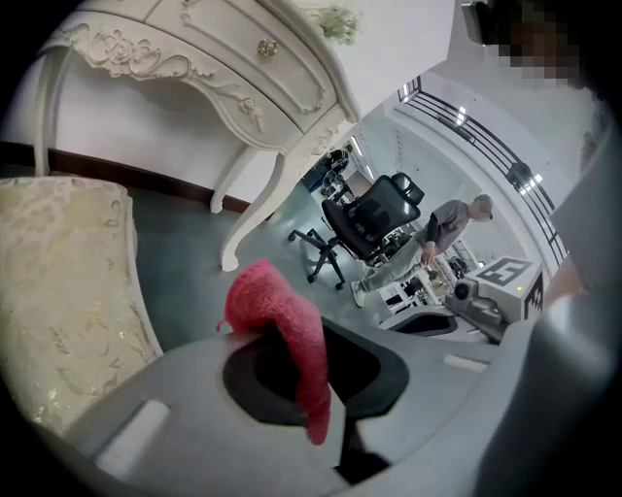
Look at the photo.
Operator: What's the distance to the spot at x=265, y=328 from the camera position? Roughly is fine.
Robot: 8 cm
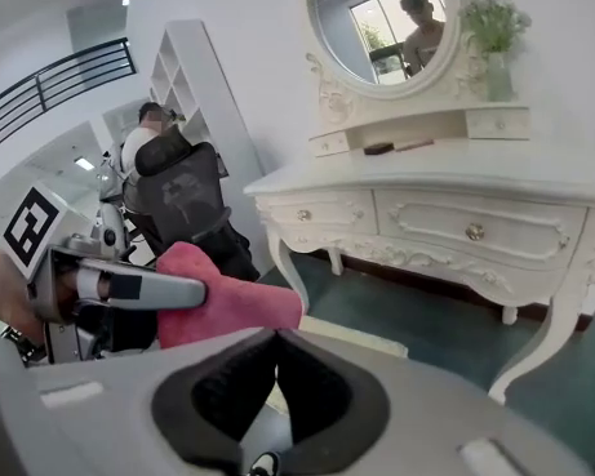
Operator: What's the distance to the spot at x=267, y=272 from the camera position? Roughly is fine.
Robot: 153 cm
